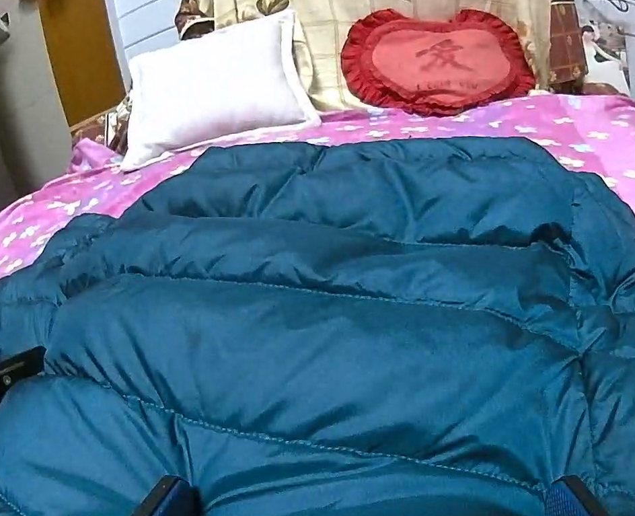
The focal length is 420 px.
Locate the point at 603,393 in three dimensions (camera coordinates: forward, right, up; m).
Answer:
(0.108, 0.094, -0.040)

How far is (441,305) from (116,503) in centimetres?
13.7

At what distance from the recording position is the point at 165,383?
142 millimetres

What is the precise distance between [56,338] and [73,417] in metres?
0.06

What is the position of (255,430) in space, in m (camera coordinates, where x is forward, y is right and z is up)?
(0.125, -0.021, -0.055)

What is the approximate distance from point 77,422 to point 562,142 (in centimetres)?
67.2

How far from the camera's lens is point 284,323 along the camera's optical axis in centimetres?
14.2

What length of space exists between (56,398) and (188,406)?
69 mm

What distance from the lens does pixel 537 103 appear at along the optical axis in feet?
2.55

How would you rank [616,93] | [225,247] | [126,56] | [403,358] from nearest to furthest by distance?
[403,358] → [225,247] → [616,93] → [126,56]

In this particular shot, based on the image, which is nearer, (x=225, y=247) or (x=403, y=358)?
(x=403, y=358)

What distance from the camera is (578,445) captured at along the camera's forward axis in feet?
0.32

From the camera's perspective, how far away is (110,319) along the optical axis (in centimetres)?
16.5

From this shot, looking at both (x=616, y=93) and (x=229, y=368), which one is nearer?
(x=229, y=368)

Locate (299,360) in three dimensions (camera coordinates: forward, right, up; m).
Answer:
(0.131, -0.006, -0.033)

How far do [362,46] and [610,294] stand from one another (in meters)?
1.00

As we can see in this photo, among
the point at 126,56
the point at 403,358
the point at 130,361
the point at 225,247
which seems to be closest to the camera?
the point at 403,358

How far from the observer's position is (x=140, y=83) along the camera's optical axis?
93.4cm

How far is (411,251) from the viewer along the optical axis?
0.17m

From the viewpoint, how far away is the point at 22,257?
1.896 feet

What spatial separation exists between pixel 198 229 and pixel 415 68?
0.90 meters

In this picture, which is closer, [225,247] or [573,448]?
[573,448]

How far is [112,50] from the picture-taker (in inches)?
48.84
